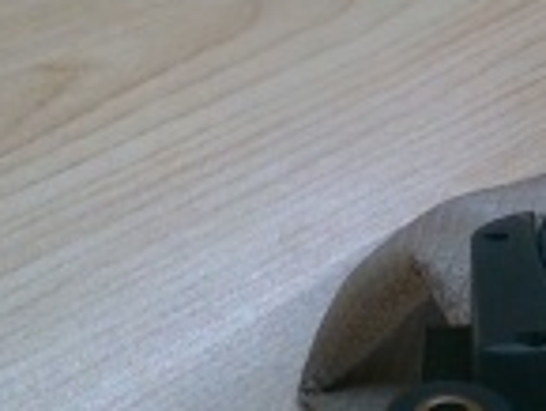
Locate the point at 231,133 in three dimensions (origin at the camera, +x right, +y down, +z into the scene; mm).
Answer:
(-8, -16, 187)

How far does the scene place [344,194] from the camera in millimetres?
181

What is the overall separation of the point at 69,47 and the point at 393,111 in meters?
0.073

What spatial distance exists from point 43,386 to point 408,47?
0.386 feet

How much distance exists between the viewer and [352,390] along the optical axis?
0.147 meters

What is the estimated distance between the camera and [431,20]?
216 mm

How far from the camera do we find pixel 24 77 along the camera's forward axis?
0.190 meters

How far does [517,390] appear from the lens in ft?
0.247

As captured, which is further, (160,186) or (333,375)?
(160,186)

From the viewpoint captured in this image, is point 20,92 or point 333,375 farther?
point 20,92

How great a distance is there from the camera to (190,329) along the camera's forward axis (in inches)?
6.30

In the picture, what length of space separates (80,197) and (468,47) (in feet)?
0.341

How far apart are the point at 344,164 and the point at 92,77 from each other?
0.189 ft

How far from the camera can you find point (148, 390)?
0.153 metres

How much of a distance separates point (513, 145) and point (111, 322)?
3.97 inches

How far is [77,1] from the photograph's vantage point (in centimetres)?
20.5

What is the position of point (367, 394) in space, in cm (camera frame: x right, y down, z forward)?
(1.7, 3.4, 14.5)

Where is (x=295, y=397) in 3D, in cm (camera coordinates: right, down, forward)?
(0.5, 3.6, 15.3)

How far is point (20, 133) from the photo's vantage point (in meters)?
0.182

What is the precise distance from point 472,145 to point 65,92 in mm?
91
